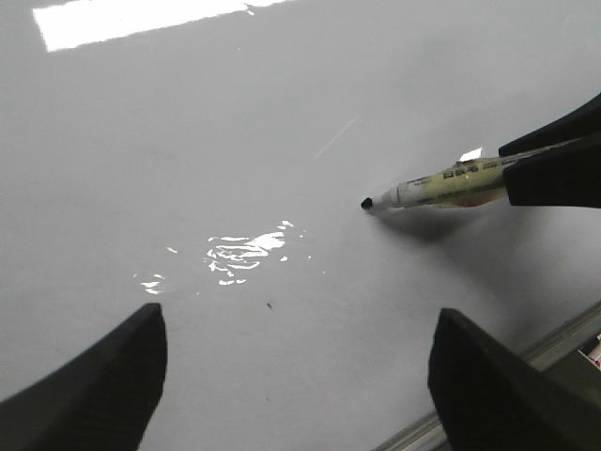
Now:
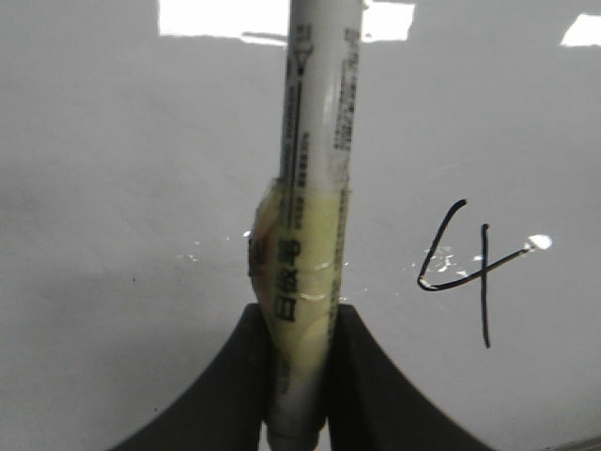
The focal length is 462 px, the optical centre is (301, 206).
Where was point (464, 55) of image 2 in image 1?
[336, 75]
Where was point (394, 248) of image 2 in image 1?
[322, 260]
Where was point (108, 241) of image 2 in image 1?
[68, 342]
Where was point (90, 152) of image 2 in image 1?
[26, 270]
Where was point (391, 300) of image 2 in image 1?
[330, 305]
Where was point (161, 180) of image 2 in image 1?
[99, 273]
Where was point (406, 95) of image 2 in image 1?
[296, 125]
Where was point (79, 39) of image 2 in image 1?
out of view
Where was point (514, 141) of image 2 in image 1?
[396, 137]
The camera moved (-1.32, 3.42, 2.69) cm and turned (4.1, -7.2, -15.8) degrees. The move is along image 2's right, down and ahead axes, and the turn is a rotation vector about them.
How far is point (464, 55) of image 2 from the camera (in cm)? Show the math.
Same point in image 1: (336, 75)
Lens distortion: small
Without the rotation = (336, 75) rotated by (-4.1, 7.2, 15.8) degrees = (424, 130)
Parallax in y = 130 - 55 = 75 px
Pixels from centre = 130 - 206 = -76 px
Depth = (focal length × move down - pixels from centre × move ahead) / parallax = (462 × 3.42 - (-76) × 2.69) / 75 = (1580.04 - (-204.44)) / 75 = 1784.48 / 75 = 23.8 cm
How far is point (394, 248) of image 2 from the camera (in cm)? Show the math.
Same point in image 1: (322, 260)
Lens distortion: small
Without the rotation = (322, 260) rotated by (-4.1, 7.2, 15.8) degrees = (360, 306)
Parallax in y = 306 - 248 = 58 px
Pixels from centre = 306 - 206 = 100 px
Depth = (focal length × move down - pixels from centre × move ahead) / parallax = (462 × 3.42 - 100 × 2.69) / 58 = (1580.04 - 269) / 58 = 1311.04 / 58 = 22.6 cm
